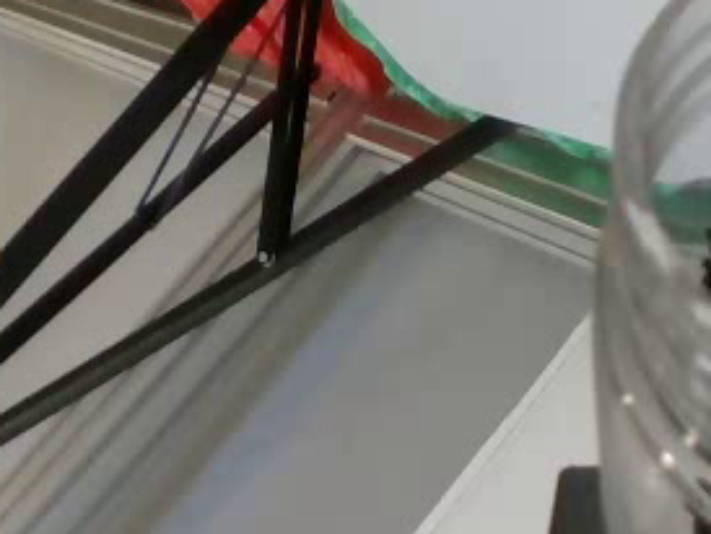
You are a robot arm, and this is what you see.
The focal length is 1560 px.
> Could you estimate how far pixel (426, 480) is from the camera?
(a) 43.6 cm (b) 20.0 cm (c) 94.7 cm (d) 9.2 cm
c
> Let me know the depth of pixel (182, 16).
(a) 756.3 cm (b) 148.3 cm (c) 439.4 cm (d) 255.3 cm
b
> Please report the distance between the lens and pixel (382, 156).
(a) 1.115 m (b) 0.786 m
a
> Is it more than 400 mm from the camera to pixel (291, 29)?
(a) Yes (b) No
a
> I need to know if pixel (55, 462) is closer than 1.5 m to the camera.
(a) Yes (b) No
a
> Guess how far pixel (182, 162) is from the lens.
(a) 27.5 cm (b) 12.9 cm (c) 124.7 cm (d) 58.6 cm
c
